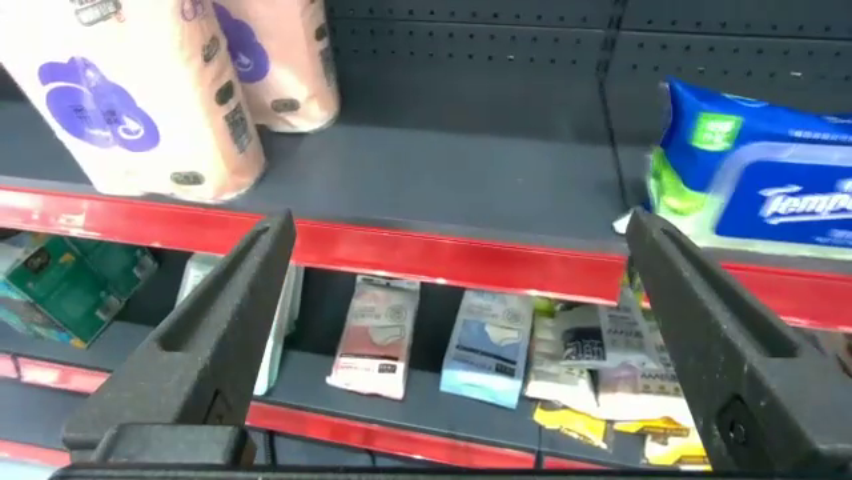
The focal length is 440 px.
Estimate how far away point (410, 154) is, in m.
0.41
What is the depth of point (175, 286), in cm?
86.0
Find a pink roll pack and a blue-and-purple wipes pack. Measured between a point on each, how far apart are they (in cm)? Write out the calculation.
Pink roll pack: at (140, 100), depth ≈ 29.0 cm
Blue-and-purple wipes pack: at (766, 167), depth ≈ 26.2 cm
Gap in the image plane ≈ 39.5 cm
Depth gap = 29.0 - 26.2 = 2.8 cm
Total distance = √(gap in the image plane² + depth gap²) = √(39.5² + 2.8²) = 39.6 cm
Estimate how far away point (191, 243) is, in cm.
37.7
